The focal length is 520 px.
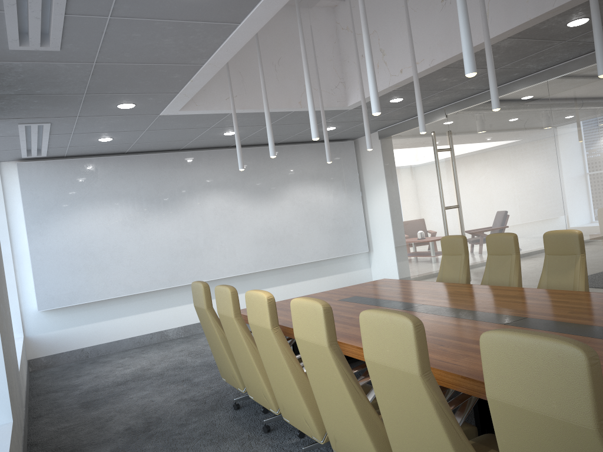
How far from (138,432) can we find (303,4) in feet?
19.2

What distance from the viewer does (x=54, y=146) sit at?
794 centimetres

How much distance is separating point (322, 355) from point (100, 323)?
7.14 meters

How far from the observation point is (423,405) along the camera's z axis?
7.69 ft

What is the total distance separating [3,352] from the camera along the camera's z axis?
420cm

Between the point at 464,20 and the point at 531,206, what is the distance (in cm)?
533

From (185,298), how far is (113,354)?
5.22 feet

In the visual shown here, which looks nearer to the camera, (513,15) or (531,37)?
(513,15)

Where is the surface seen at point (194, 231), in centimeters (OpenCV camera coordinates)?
(-202, 9, 980)

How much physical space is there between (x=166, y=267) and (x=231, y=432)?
511cm

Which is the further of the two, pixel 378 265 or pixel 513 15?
pixel 378 265

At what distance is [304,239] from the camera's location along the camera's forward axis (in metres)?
10.9

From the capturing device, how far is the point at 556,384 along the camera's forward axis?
1.66 m

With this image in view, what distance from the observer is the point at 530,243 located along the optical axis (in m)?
7.91

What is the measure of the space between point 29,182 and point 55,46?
523cm

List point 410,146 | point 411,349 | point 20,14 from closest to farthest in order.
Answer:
point 411,349 → point 20,14 → point 410,146

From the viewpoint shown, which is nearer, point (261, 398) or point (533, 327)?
point (533, 327)

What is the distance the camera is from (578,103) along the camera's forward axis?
6968 mm

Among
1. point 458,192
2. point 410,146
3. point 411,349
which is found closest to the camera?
point 411,349

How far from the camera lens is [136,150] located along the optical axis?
9285mm

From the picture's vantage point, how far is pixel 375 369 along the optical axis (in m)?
2.60

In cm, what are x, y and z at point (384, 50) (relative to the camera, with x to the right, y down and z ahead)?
(111, -235, 701)

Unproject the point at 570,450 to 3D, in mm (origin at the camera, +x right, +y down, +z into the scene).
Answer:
(866, 723, 1682)
